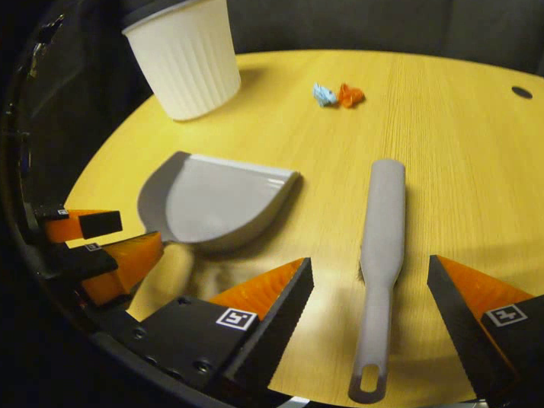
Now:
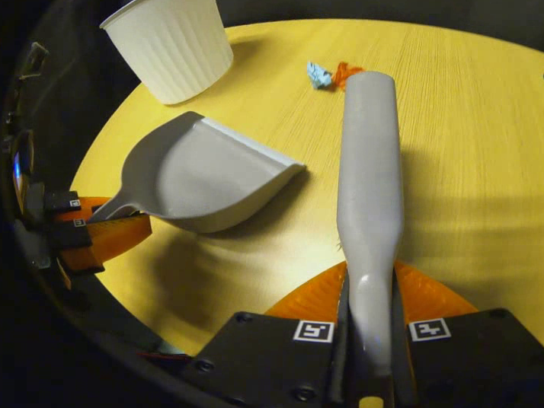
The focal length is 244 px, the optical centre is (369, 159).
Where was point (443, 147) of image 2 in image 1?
[439, 145]
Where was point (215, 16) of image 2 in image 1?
[227, 39]
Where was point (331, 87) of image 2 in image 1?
[336, 105]
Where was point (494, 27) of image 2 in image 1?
[468, 52]
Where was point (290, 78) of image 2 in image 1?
[296, 100]
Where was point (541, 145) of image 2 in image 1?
[521, 139]
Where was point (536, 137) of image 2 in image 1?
[515, 134]
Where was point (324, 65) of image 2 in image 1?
[328, 86]
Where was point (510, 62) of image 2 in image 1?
[484, 79]
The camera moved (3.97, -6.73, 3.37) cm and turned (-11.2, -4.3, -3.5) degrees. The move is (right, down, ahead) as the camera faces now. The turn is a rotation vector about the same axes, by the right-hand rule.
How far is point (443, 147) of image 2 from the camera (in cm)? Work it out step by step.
In image 1: (439, 145)
Lens distortion: small
With the camera's turn undone = (439, 145) rotated by (11.2, 4.3, 3.5) degrees = (464, 100)
Disparity in y = 100 − 147 = -47 px
Pixels from centre = 100 − 159 = -59 px
Depth = (focal length × move down − pixels from centre × move ahead) ÷ disparity = (244 × (-6.73) − (-59) × 3.37) ÷ (-47) = (-1642.12 − (-198.83)) ÷ (-47) = -1443.29 ÷ (-47) = 30.7 cm
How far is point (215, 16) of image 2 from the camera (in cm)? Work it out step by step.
In image 1: (227, 39)
Lens distortion: too large to triangulate
Depth ≈ 30.8 cm
